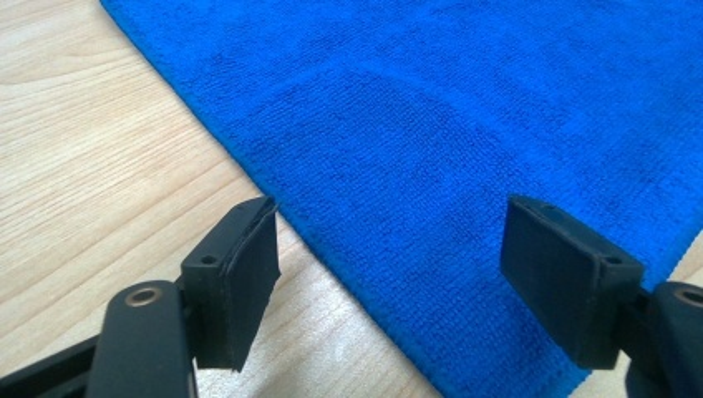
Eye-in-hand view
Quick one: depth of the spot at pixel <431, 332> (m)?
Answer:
0.106 meters
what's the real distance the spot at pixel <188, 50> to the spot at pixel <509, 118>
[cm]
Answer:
14.8 centimeters
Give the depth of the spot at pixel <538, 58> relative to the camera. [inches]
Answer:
6.5 inches
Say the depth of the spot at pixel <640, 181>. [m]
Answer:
0.133 meters
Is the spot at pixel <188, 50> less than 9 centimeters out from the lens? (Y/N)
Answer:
N
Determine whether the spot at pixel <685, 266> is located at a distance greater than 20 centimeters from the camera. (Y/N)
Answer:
N
